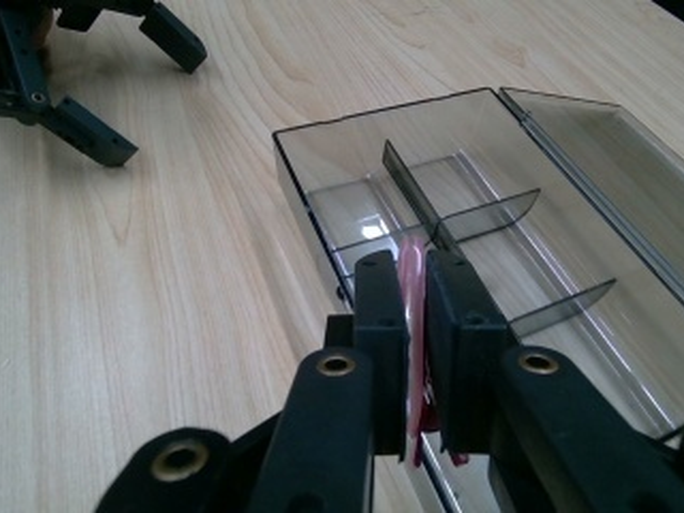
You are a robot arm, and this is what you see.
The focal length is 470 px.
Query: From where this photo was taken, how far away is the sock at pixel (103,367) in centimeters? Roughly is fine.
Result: I'd need a view that shows the sock, and this one doesn't.
Query: Order the box at pixel (293,178) and the surface at (148,99) by distance to the camera: which is closest?
Result: The box at pixel (293,178).
